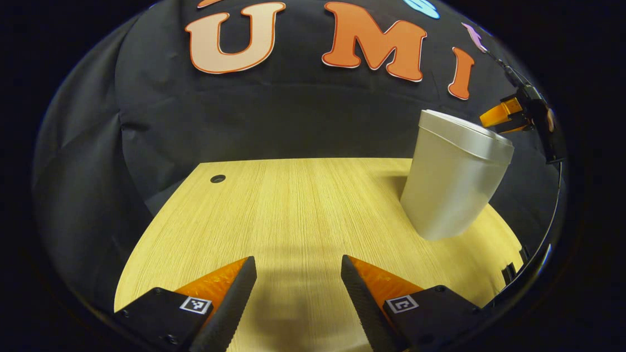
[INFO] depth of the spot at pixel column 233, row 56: 35 cm.
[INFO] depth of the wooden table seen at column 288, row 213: 41 cm.
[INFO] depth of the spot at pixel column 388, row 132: 62 cm.
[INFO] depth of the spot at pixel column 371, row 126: 59 cm.
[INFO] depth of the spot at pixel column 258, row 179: 52 cm.
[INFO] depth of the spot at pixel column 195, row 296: 6 cm.
